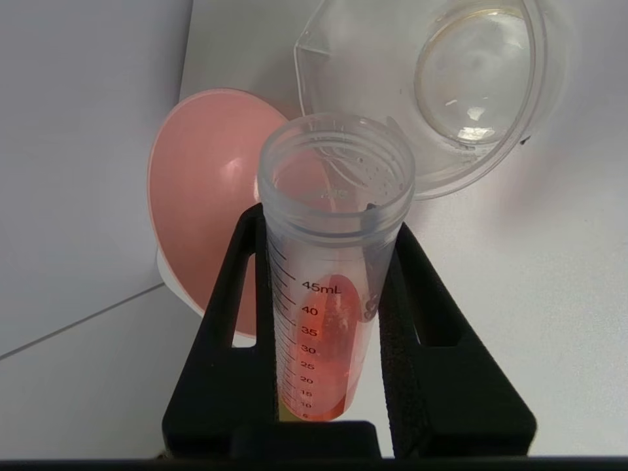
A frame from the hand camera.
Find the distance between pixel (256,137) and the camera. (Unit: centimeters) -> 28.6
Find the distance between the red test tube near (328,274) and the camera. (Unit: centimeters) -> 9.9
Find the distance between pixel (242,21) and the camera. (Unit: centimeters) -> 29.0
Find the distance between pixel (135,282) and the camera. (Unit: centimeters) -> 41.8
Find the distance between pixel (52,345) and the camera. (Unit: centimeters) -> 36.3
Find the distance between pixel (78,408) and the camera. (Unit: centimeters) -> 44.1
